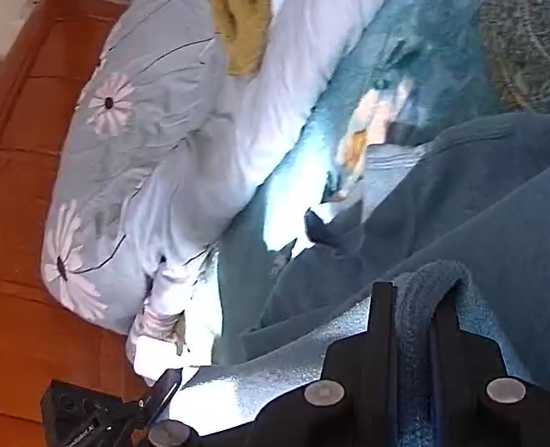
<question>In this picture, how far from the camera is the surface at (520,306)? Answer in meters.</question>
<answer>0.139m</answer>
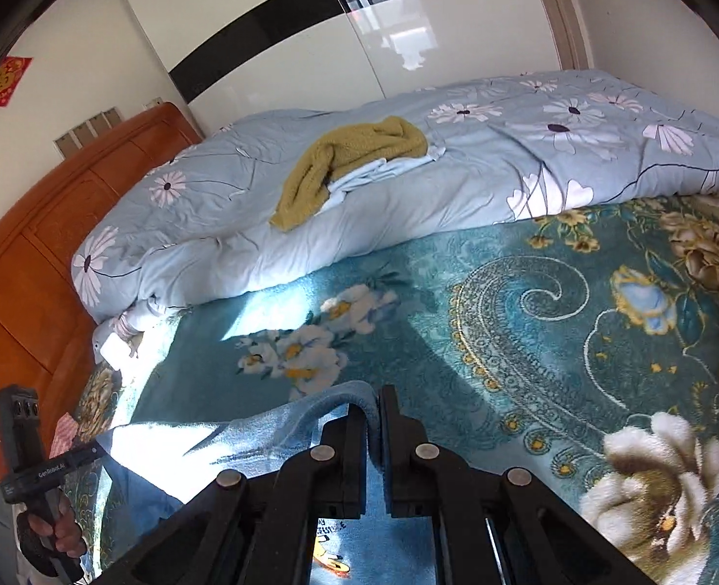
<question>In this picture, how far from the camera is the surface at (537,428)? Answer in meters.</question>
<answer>0.174m</answer>
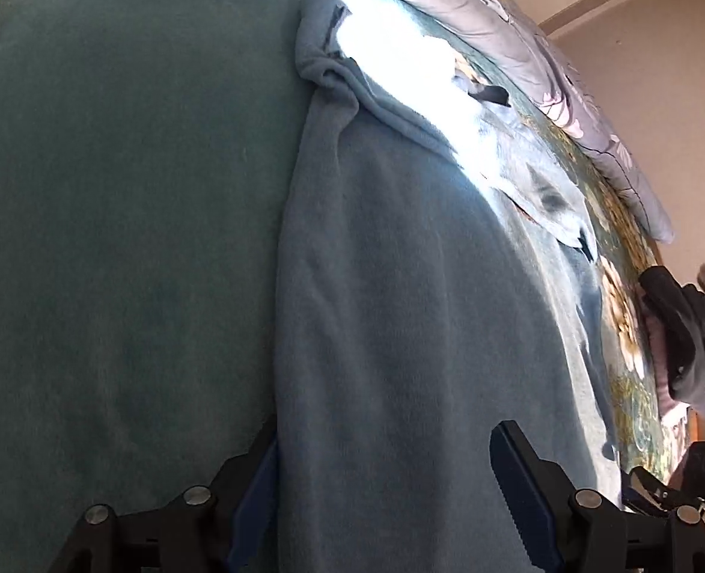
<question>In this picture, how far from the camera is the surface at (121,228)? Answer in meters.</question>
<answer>0.106m</answer>
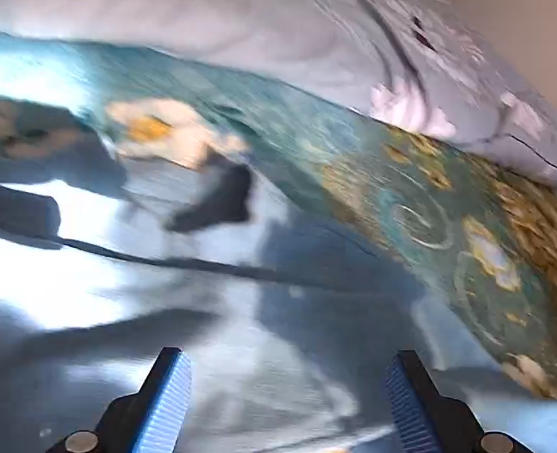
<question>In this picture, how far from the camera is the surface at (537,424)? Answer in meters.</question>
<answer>0.245m</answer>
